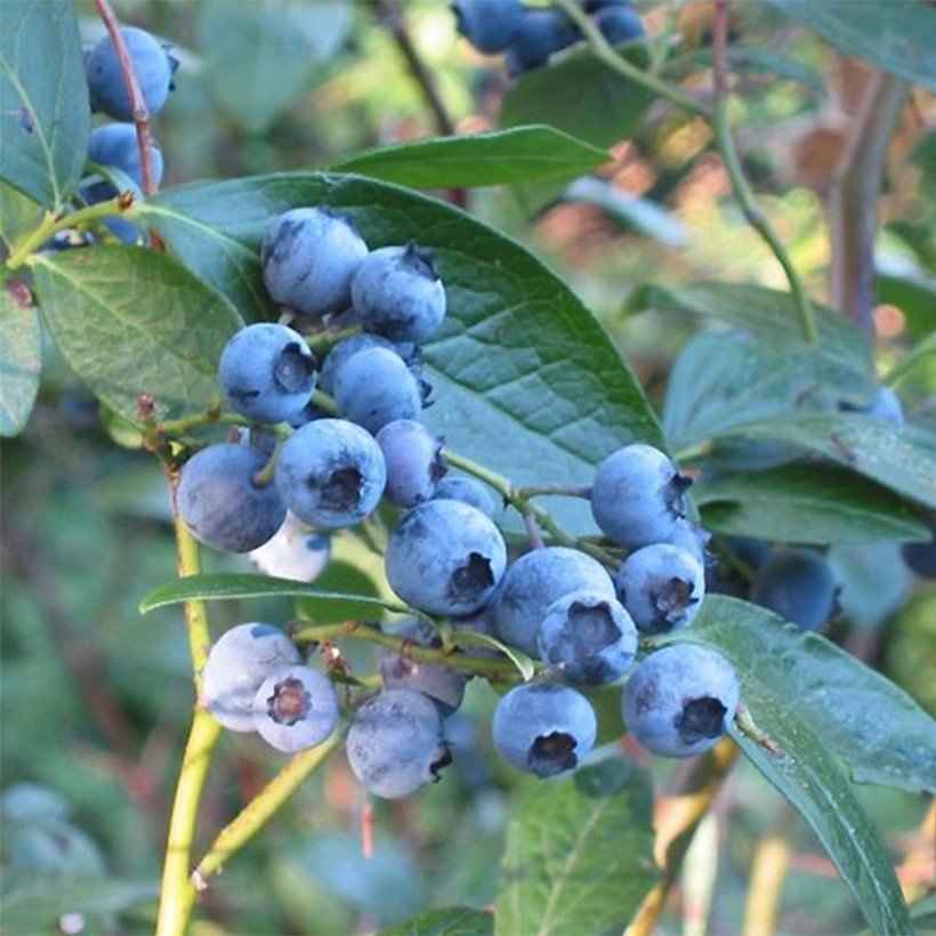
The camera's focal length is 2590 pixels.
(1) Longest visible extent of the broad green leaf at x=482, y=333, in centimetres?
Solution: 8.2 centimetres
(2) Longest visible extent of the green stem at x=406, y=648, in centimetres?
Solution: 3.0 centimetres
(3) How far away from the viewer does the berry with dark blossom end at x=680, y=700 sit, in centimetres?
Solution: 33.1 centimetres
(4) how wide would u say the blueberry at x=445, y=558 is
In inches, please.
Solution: 0.6 inches
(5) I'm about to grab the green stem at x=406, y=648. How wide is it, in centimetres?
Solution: 0.2 centimetres
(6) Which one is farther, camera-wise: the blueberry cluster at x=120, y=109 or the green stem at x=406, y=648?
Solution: The blueberry cluster
